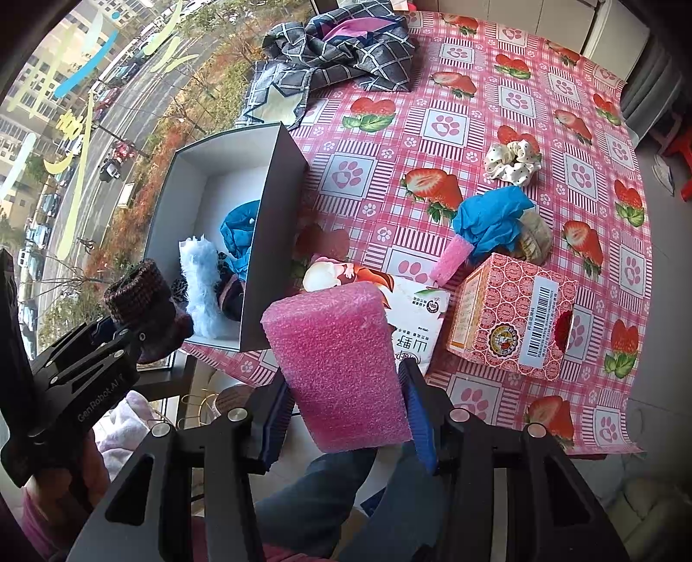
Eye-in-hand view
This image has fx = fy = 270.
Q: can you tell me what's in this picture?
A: a gripper holds a pink spongy block over a table with a strawberry-patterned cloth, with an open grey box, a patterned carton and some bunched-up fabric items, next to a window overlooking a street.
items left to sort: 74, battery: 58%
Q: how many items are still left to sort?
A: 74 items
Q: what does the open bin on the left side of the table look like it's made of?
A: grey cardboard or fabric-covered board
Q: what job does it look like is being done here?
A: it looks like someone is using hand-held grippers to tidy up items on a table, maybe sorting them into a box.
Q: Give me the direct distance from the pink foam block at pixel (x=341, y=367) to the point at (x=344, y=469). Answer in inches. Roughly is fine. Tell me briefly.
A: About 20 inches.
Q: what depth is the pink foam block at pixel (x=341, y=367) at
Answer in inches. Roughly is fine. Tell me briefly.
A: 4 inches.
